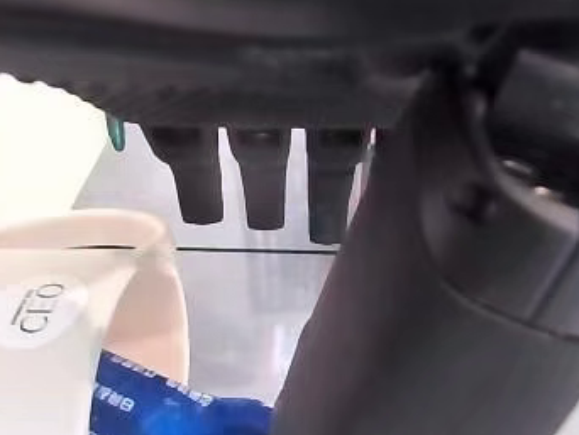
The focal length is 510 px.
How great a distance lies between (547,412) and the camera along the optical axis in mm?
54

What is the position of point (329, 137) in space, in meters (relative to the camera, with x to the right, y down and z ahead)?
(0.010, -0.020, 0.127)

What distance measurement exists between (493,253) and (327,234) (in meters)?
0.114

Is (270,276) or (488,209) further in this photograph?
(270,276)

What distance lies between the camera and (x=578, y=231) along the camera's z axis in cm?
4.3

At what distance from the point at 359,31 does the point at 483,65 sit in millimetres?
13

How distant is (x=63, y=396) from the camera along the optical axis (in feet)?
0.345

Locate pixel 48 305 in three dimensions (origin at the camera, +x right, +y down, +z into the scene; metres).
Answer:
(-0.054, 0.020, 0.119)

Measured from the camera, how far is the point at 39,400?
105 millimetres

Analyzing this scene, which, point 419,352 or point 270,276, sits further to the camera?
point 270,276

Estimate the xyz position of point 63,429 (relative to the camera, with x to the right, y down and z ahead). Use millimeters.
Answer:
(-45, 43, 103)

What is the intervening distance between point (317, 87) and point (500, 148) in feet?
0.082

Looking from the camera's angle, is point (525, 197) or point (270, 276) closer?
point (525, 197)

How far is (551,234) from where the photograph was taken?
44 millimetres

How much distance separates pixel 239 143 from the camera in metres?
0.128

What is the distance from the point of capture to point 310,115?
0.267 feet

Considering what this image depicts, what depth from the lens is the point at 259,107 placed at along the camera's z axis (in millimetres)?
79

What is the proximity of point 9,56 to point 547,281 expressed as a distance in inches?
2.33

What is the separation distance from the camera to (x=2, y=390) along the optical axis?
0.107 m

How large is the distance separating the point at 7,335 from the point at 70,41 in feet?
0.270

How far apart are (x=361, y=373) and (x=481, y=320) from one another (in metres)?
0.018
